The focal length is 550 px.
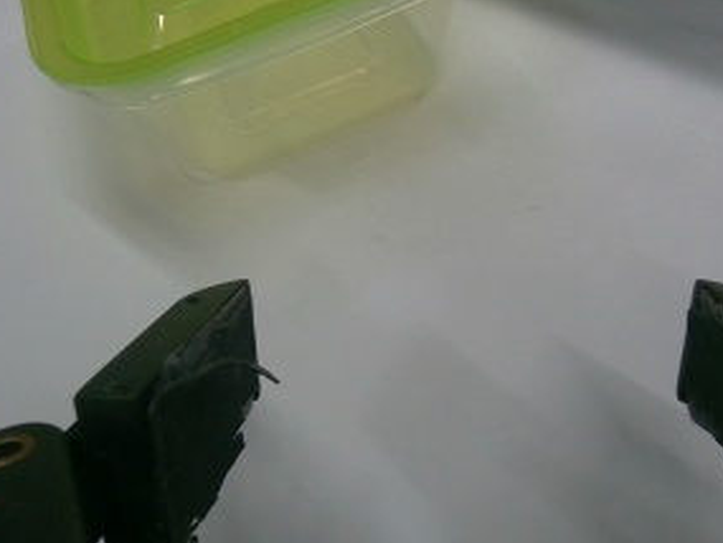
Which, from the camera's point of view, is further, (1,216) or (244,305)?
(1,216)

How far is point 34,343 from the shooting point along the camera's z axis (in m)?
0.15

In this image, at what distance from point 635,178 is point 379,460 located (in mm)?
98

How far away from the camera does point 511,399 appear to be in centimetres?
12.0

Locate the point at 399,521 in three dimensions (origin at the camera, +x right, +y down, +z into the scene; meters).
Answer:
(0.008, 0.052, 0.113)

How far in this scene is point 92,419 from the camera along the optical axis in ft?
0.22

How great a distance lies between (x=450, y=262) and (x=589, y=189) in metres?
0.04

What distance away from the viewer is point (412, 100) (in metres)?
0.17

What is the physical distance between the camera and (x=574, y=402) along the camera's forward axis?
11.7cm

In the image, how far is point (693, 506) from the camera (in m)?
0.10

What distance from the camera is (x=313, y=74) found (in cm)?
18.3

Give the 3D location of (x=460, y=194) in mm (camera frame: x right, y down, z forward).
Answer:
(27, -21, 150)

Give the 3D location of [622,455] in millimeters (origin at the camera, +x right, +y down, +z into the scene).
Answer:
(55, 39, 110)

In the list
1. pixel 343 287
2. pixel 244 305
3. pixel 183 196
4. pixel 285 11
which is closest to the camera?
pixel 244 305

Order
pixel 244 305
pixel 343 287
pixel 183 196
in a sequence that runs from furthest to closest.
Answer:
pixel 183 196, pixel 343 287, pixel 244 305

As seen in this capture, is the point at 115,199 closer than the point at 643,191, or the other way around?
the point at 643,191

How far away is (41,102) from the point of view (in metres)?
0.20

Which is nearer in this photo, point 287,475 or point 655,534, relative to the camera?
point 655,534

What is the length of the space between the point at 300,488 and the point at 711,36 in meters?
0.17

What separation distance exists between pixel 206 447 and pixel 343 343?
0.193 ft

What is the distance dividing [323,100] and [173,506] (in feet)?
0.45

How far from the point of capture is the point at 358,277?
143 millimetres
